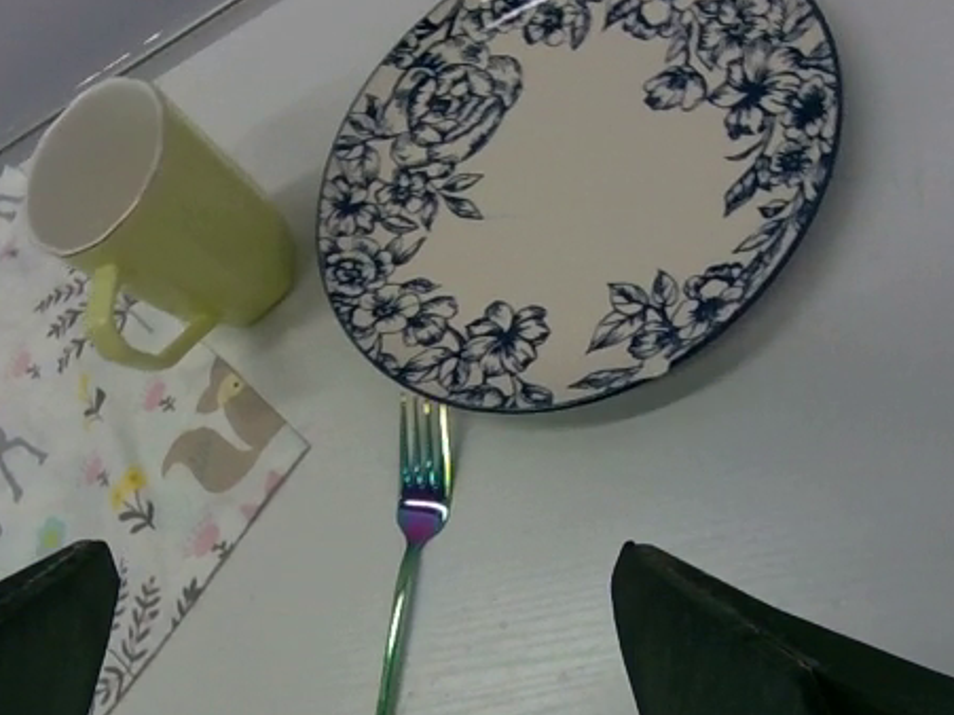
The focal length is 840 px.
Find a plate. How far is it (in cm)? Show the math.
Pixel: (574, 172)
Edge pixels: (324, 175), (830, 175)
Size in the image = 830 - 324 = 506 px
Actual size: about 21.1 cm
Depth = focal length * actual size / size in the image = 840 * 21.1 / 506 = 35.0 cm
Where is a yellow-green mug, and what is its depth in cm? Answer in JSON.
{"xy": [138, 202], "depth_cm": 32.0}
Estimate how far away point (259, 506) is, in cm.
39.0
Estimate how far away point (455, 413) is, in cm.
35.1
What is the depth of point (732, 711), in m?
0.10
